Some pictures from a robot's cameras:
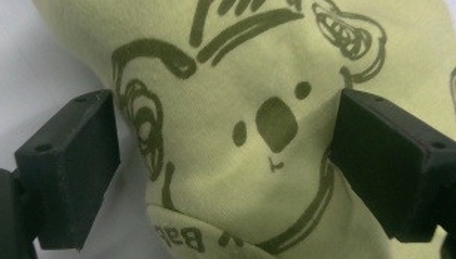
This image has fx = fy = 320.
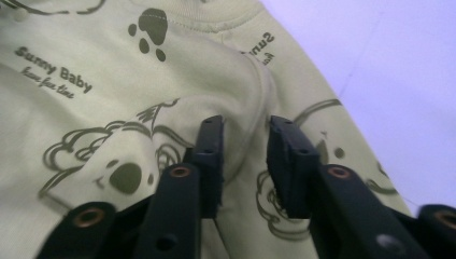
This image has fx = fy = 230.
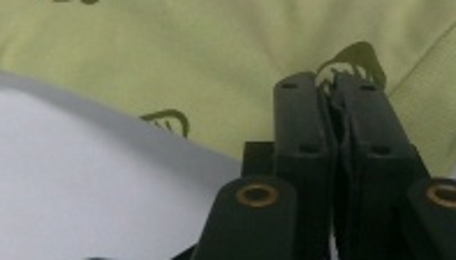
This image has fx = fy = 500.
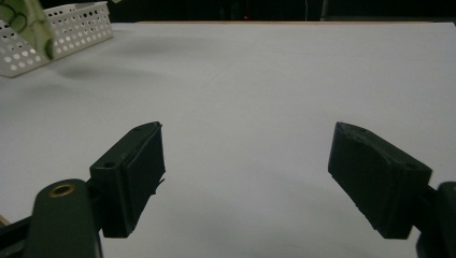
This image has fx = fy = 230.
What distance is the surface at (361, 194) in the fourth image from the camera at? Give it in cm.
8 cm from the camera.
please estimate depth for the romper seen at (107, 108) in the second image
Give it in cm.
The romper seen at (107, 108) in the second image sits about 13 cm away.
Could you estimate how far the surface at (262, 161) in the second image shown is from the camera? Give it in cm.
About 11 cm.
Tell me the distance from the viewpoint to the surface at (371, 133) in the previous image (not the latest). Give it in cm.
About 8 cm.
